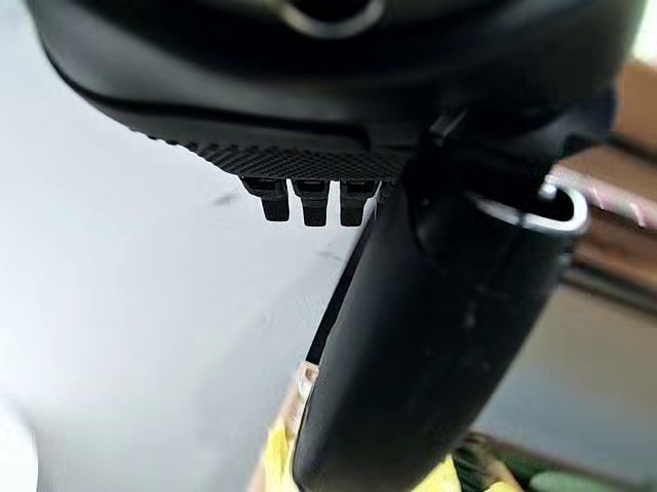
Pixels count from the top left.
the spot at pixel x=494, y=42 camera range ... 4.0cm
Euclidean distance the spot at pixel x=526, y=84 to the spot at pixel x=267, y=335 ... 73.0cm
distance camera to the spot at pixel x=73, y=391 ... 69.1cm
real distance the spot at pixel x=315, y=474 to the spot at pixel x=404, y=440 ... 4.5cm
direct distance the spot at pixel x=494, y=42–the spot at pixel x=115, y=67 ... 5.2cm
